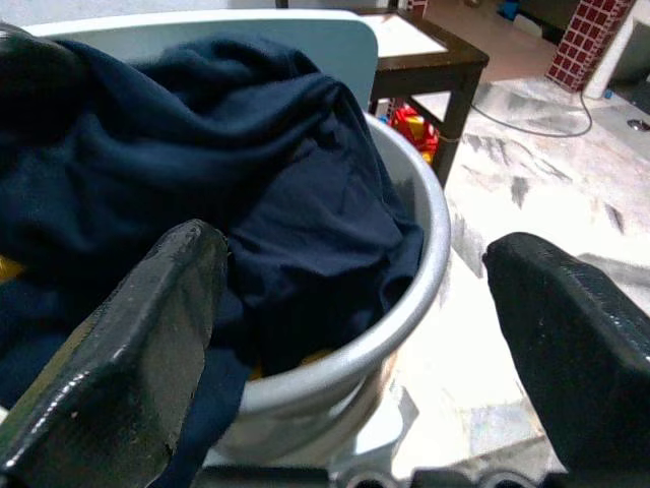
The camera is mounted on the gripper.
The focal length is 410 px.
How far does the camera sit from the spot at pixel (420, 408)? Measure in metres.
0.779 m

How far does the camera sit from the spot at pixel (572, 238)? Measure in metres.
1.107 m

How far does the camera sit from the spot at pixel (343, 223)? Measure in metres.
0.239 m

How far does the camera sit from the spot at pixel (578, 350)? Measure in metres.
0.068 m

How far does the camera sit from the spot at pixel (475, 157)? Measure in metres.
1.342 m

